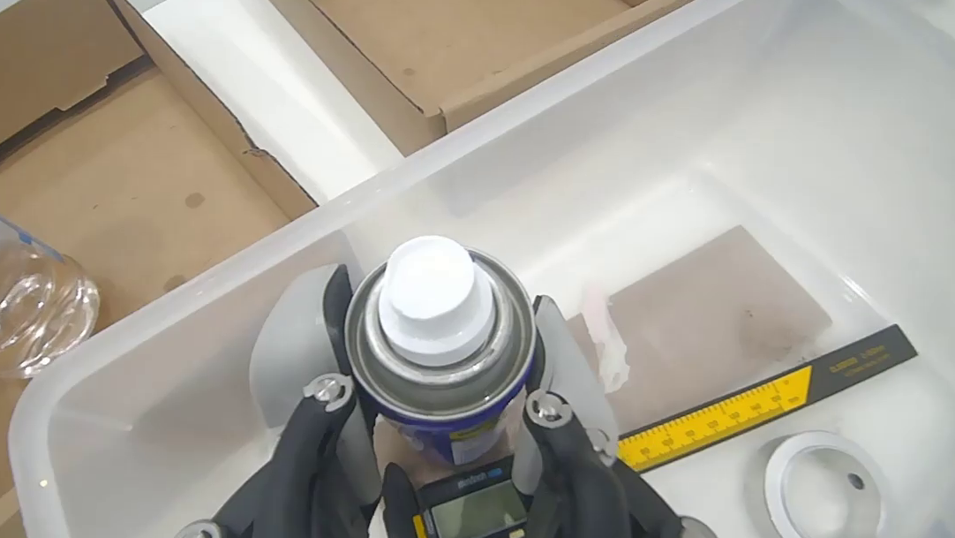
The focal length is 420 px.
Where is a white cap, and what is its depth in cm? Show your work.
Position in the image: (435, 299)
Endpoints: (436, 236), (436, 365)
Size in the image = 365 - 236 = 129 px
Real size ≈ 2.9 cm
Distance = focal length * real size / size in the image = 420 * 2.9 / 129 = 9.4 cm
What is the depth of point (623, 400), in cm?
17.9
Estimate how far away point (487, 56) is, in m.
0.280
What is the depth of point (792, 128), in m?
0.182
